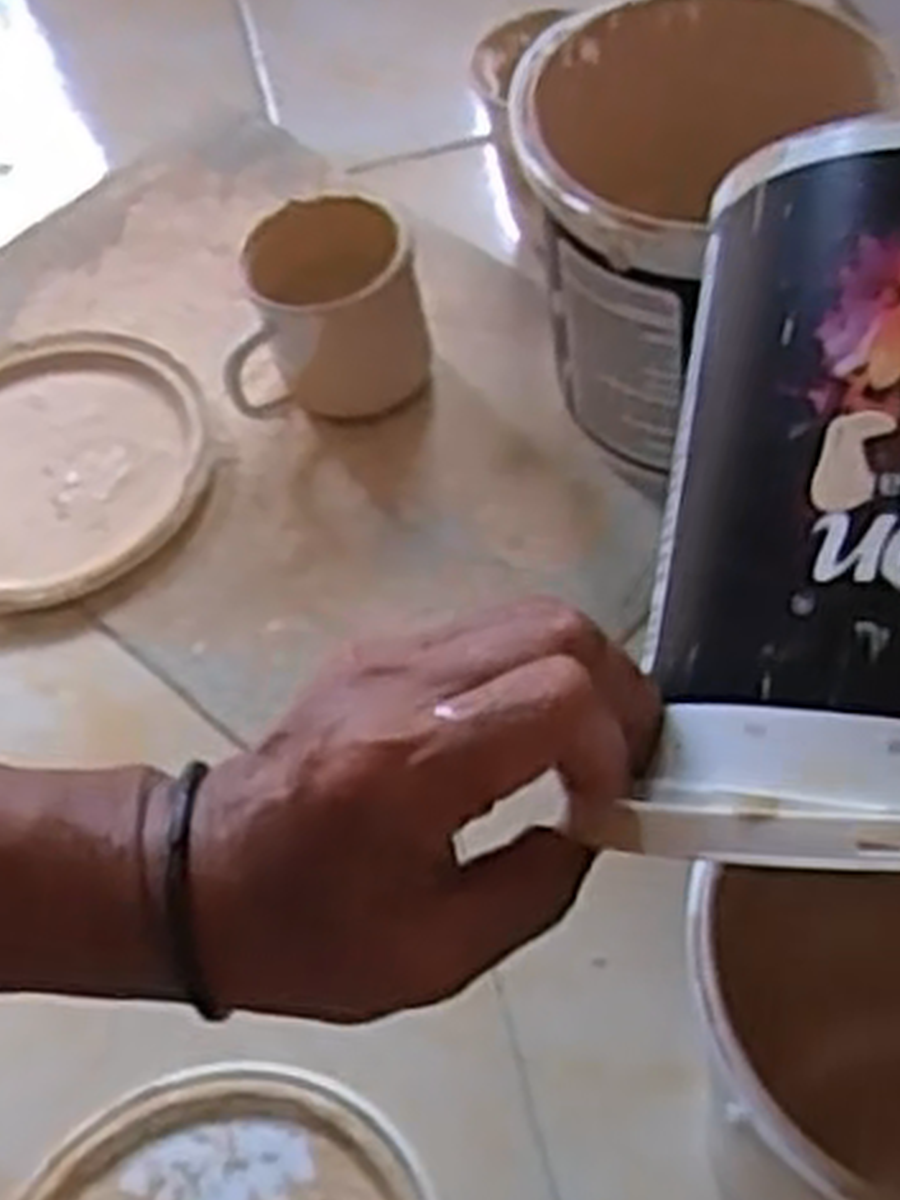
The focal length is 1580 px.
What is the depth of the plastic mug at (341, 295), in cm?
84.2
